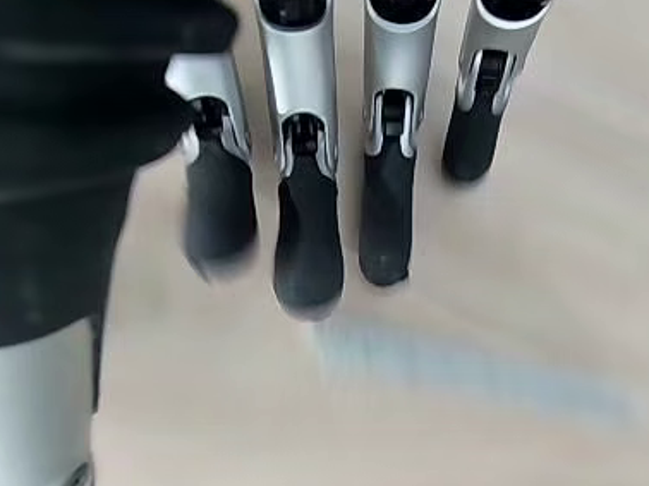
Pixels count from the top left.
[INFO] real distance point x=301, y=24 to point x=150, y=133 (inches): 3
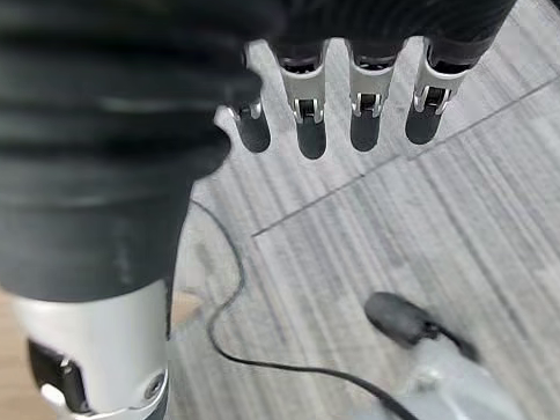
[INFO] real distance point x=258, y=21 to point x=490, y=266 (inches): 23
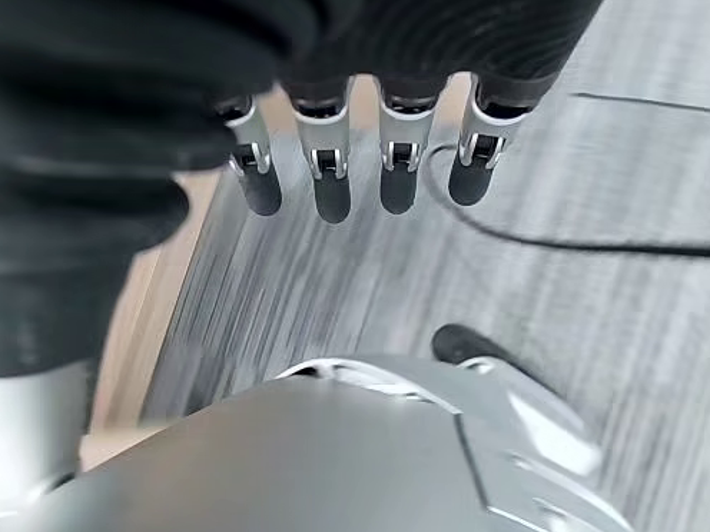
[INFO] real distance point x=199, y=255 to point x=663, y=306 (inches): 27
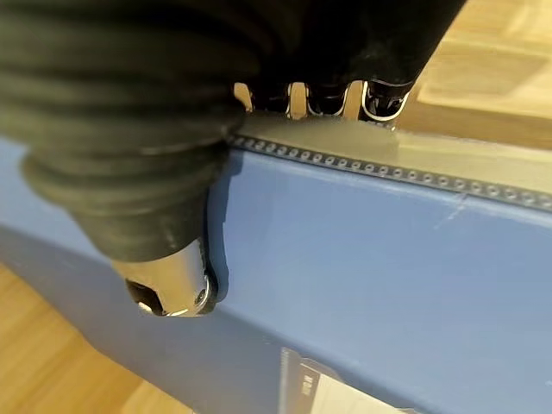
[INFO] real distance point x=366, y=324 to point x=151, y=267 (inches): 3
